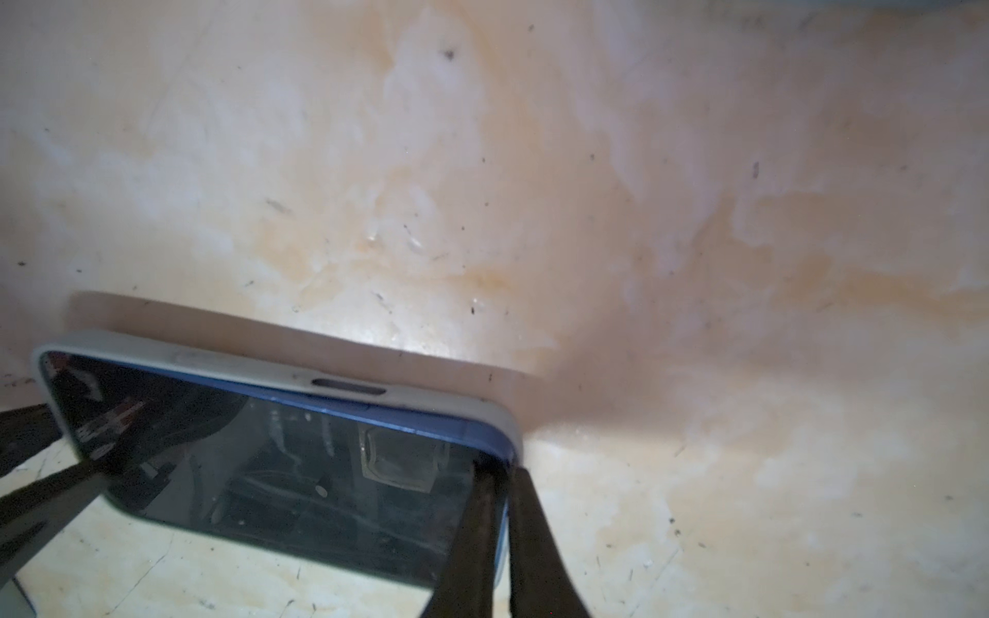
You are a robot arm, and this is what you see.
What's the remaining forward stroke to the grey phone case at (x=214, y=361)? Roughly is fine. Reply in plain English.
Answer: It's 22 millimetres.
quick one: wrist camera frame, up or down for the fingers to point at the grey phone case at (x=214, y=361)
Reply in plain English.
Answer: Up, as the camera sees it.
